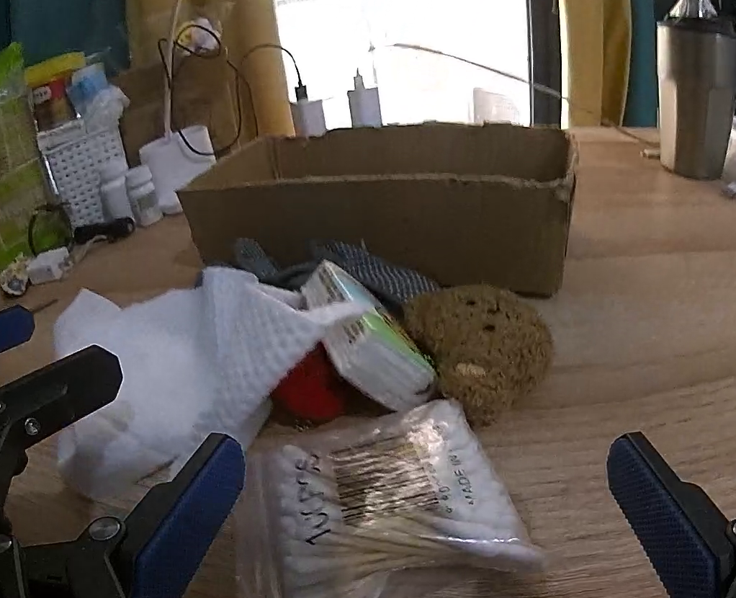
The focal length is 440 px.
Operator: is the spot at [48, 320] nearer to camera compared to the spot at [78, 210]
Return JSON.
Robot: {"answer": true}
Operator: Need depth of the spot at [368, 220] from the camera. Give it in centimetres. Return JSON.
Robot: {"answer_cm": 23.7}
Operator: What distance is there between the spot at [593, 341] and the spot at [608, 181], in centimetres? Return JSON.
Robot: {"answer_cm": 23.5}
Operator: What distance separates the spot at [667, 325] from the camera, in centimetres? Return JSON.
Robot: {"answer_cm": 19.4}
